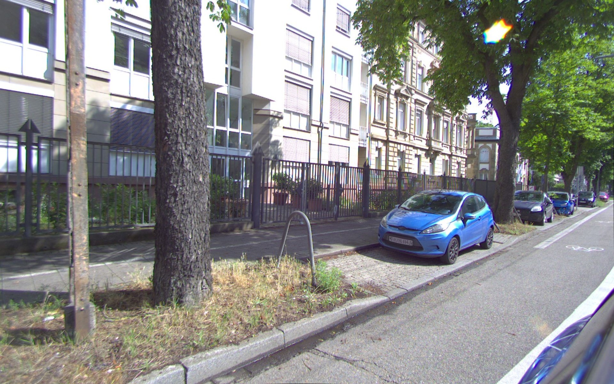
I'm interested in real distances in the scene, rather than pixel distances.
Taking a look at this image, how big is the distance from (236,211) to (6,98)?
7916 mm

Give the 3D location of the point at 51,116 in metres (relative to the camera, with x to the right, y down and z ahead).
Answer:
(-8.31, -2.28, 10.46)

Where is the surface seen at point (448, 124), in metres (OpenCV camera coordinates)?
(14.94, -6.38, 32.64)

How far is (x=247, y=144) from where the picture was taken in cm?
1660

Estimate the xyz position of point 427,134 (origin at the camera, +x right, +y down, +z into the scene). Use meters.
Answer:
(11.47, -4.73, 29.20)

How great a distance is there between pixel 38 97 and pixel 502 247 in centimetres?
1460

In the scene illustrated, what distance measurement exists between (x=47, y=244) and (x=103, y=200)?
1319mm

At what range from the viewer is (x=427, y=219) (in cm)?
671

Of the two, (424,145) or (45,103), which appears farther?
(424,145)

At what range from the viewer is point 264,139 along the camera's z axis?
16595 millimetres

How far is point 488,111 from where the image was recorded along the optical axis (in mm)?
11560

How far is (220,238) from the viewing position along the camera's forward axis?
23.9 ft

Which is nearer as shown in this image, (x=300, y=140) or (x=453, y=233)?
(x=453, y=233)

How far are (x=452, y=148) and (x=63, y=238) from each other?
34.2 m

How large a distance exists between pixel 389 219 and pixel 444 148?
1047 inches

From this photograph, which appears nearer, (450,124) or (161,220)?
(161,220)

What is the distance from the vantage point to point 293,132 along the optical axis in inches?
698

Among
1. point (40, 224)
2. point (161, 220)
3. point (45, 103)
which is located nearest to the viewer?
point (161, 220)

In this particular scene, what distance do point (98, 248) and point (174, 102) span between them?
14.0 ft

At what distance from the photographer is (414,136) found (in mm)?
27390

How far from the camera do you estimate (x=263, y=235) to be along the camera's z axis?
7922 millimetres

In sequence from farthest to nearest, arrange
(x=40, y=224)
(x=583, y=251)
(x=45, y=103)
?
(x=45, y=103) > (x=583, y=251) > (x=40, y=224)

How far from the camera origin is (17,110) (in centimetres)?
989
